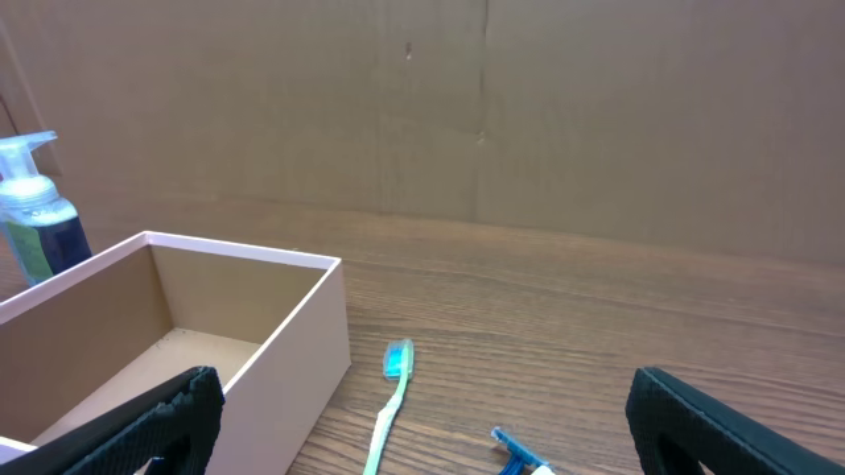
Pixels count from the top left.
Query: Suppose the green toothbrush at <384, 418> and the blue razor at <512, 450> trade spots. Would the green toothbrush at <384, 418> then be the one farther left in the image?
Result: no
Query: Between the blue razor at <512, 450> and the green toothbrush at <384, 418>, which has the smaller pixel column number, counting from the image's left edge: the green toothbrush at <384, 418> or the blue razor at <512, 450>?
Result: the green toothbrush
